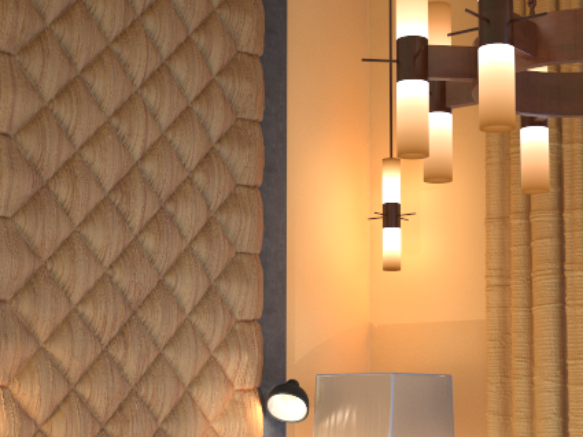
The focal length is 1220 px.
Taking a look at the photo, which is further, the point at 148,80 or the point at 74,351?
the point at 148,80

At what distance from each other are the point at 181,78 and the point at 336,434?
64.5 inches

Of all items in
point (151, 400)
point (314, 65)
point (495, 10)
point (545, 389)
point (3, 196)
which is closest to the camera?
point (495, 10)

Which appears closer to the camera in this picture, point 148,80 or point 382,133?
point 148,80

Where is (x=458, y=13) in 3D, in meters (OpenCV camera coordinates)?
(0.81, -0.99, 5.90)

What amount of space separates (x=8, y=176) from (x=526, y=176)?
1.79 m

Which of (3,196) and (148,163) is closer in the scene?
(3,196)

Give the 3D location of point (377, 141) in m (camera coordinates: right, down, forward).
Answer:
(0.43, -0.38, 6.12)

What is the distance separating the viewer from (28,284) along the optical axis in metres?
4.35

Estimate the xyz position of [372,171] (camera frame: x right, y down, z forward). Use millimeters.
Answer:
(407, -233, 6119)

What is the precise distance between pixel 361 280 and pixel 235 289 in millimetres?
1040

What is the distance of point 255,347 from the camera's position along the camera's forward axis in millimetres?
5191

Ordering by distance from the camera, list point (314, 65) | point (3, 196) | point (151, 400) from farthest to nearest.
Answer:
point (314, 65)
point (151, 400)
point (3, 196)

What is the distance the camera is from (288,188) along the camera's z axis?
18.5 feet

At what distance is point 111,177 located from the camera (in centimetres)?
468

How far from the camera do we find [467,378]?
5614 millimetres

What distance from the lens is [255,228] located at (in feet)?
17.3

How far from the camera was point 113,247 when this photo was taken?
464cm

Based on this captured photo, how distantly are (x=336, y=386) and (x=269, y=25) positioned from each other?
5.44 feet

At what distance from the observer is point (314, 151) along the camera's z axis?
5810mm

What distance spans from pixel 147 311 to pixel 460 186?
178 centimetres

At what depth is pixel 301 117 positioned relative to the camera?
18.9ft

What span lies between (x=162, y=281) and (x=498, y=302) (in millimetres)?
1518
